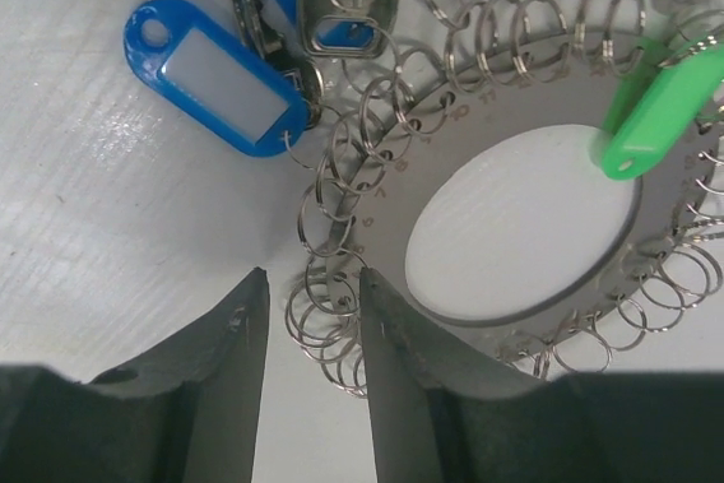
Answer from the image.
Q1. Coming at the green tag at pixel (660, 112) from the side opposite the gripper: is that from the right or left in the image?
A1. right

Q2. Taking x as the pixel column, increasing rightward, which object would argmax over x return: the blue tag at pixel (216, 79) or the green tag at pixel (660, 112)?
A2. the green tag

